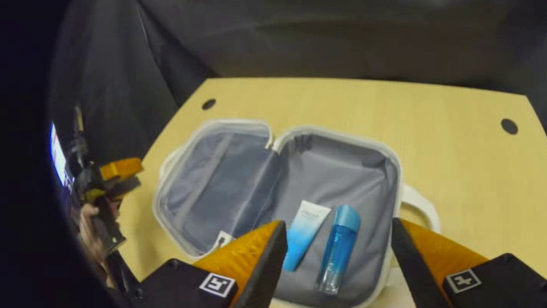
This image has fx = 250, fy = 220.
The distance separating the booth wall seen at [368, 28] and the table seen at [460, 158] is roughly 15.8 inches.
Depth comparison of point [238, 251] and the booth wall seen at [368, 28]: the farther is the booth wall seen at [368, 28].
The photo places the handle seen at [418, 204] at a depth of 12.7 inches.
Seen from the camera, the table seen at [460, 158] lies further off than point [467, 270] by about 11.4 inches.
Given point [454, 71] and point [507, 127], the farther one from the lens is point [454, 71].
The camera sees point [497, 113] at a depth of 15.1 inches.
